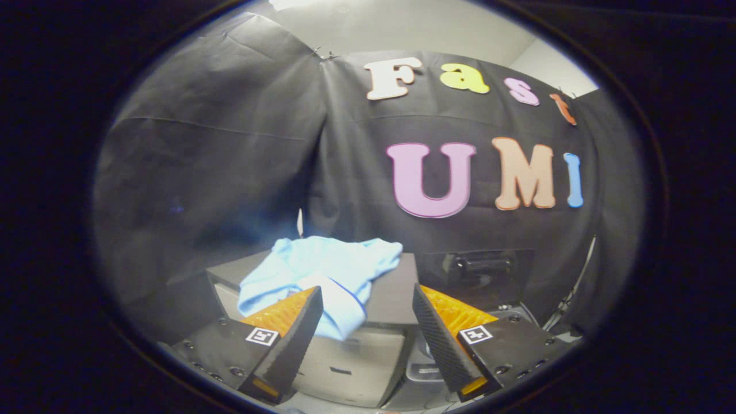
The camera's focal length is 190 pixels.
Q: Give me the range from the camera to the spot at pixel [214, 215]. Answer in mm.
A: 354
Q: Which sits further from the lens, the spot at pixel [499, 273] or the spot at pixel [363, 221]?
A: spot at pixel [363, 221]
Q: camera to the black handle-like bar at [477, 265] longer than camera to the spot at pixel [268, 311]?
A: yes
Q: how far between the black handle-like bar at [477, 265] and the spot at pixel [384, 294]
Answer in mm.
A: 320
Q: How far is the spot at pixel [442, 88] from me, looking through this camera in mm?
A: 567
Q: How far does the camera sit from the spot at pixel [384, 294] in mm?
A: 262
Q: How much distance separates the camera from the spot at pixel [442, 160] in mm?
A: 619
